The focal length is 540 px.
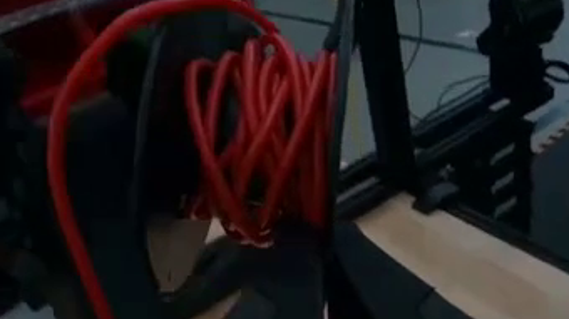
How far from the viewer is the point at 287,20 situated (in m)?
4.052

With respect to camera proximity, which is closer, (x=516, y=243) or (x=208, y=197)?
(x=208, y=197)

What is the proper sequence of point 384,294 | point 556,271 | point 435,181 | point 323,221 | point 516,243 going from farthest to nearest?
1. point 435,181
2. point 516,243
3. point 556,271
4. point 323,221
5. point 384,294

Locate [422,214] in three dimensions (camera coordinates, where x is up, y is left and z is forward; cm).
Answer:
(-5.9, -14.8, 58.3)

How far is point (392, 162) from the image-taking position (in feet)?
2.012

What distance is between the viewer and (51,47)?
5.630 ft

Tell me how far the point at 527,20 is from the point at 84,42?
4.734 feet

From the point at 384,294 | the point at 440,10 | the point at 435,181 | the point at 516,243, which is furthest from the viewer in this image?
the point at 440,10

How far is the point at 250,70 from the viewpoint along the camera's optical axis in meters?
0.120

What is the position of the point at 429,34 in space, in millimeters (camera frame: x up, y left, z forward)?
(765, -881, 3293)

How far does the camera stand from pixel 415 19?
359.0 cm

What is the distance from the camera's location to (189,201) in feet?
0.412

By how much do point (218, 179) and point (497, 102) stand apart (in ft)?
2.279

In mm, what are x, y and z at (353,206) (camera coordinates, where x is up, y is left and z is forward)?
(-52, -76, 599)

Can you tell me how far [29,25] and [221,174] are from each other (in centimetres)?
177.0

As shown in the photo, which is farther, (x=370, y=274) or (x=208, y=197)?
(x=208, y=197)

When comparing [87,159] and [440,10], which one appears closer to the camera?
[87,159]

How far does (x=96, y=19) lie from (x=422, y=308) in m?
1.894

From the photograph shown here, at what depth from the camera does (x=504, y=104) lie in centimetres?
72.7

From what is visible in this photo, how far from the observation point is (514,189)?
72.5cm

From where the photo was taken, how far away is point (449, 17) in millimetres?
3485

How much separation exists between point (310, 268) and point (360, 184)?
21.96 inches

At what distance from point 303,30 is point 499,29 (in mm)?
3217
